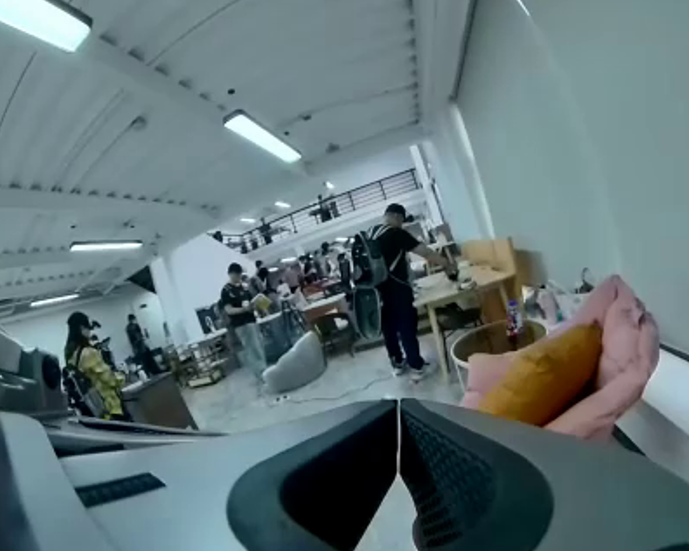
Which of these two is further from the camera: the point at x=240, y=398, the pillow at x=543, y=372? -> the point at x=240, y=398
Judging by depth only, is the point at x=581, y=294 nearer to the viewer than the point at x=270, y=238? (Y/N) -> Y
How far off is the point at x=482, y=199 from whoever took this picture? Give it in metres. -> 2.35 metres
